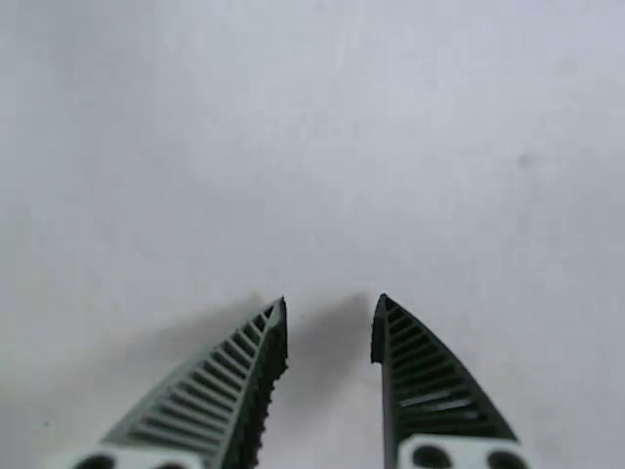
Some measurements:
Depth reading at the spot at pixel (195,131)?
13 centimeters
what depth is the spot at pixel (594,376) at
14 centimeters
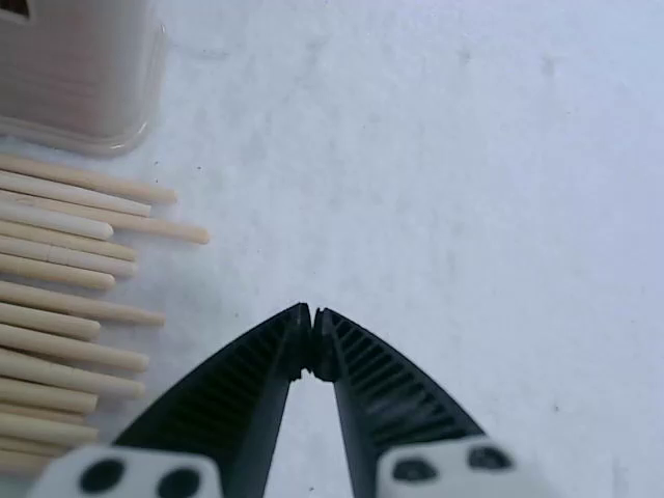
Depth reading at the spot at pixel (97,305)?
15 centimeters
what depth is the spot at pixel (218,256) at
17 centimeters
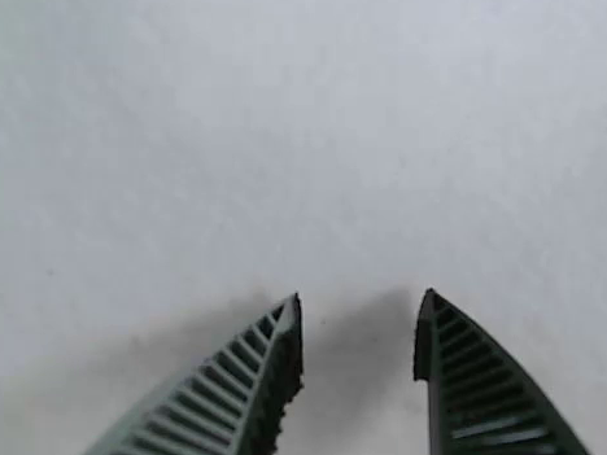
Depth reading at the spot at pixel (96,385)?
13 centimeters
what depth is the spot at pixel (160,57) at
13 centimeters
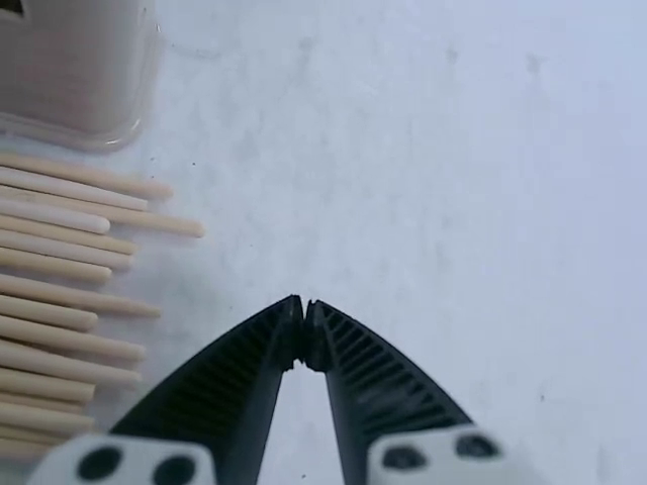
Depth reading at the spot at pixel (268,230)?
18 centimeters
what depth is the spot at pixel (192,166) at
18 centimeters
